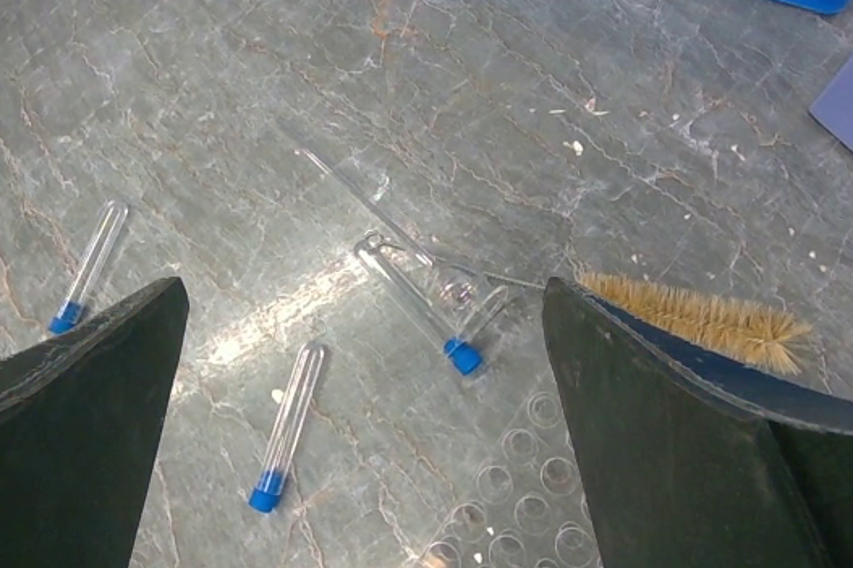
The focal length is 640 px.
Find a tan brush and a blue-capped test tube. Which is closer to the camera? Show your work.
Tan brush: at (756, 334), depth ~ 26.2 cm
Blue-capped test tube: at (293, 411), depth ~ 32.6 cm
Depths: 26.2 < 32.6
Answer: tan brush
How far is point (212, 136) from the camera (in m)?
0.39
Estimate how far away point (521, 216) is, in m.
0.33
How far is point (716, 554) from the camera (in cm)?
7.7
